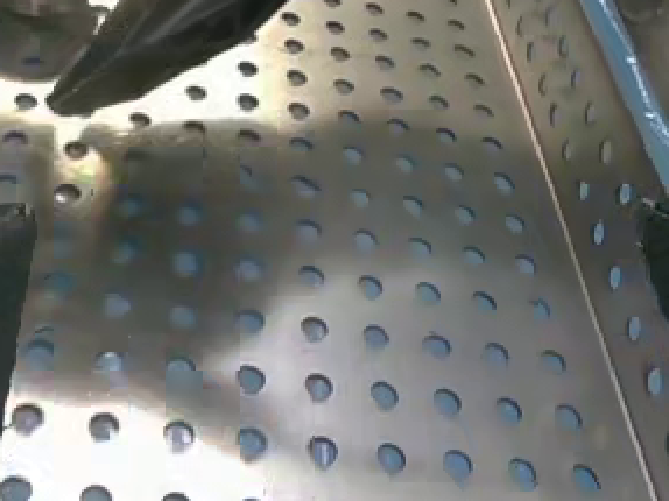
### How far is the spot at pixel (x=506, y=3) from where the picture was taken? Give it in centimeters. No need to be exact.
32 centimeters

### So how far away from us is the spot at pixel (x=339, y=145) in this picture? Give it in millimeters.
256 millimeters

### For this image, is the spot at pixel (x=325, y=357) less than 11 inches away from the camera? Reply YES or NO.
YES

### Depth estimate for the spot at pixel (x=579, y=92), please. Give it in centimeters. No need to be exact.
27 centimeters

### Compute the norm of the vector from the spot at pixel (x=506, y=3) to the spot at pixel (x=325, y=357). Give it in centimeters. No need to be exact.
17 centimeters

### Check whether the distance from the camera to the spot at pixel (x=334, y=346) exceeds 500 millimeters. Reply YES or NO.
NO

